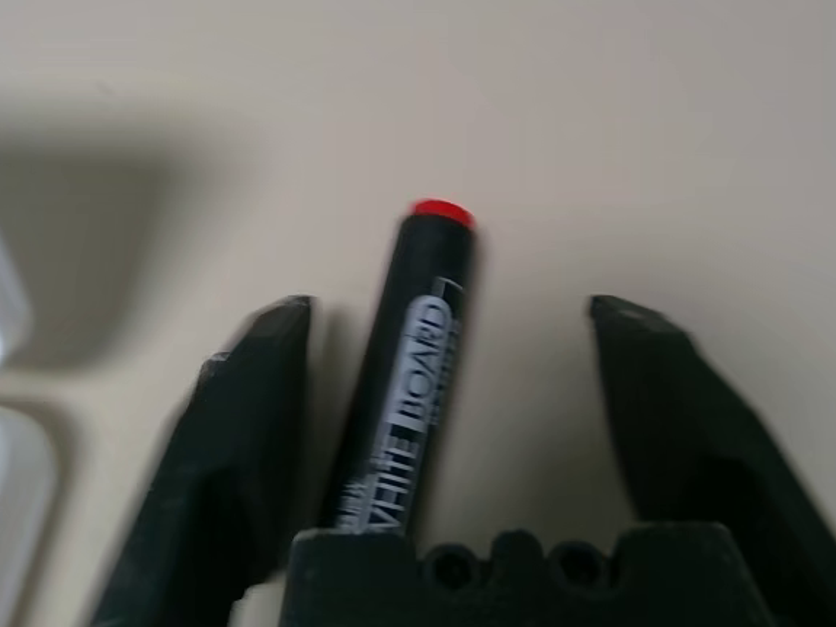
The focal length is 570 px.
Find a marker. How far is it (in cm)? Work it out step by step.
Pixel: (404, 380)
Opposite edges: (363, 358), (450, 382)
Size in the image = √((450 − 363)² + (382 − 358)²) = 90 px
Physical size ≈ 1.8 cm
Distance = focal length × physical size ÷ size in the image = 570 × 1.8 ÷ 90 = 11.4 cm
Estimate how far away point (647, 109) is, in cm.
15.8
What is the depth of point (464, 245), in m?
0.12
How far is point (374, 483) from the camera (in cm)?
9.9
